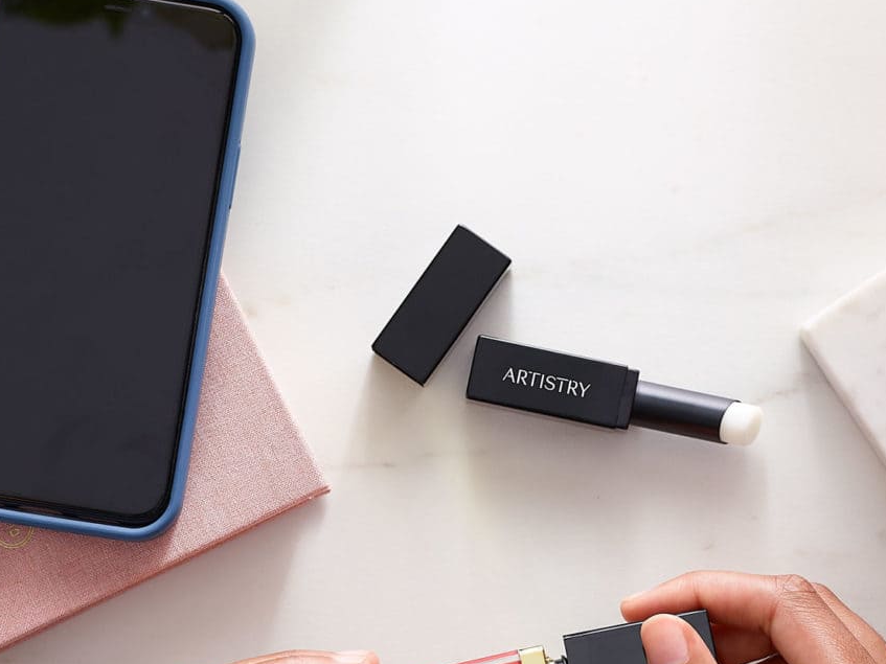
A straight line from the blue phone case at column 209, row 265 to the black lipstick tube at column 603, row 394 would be 4.5 in long.
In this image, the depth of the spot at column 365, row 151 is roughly 21.4 in.
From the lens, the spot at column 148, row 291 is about 20.7 in away.
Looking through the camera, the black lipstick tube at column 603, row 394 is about 21.0 in away.
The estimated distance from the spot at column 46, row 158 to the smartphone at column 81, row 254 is 1.1 in.
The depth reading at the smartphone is 20.6 in.
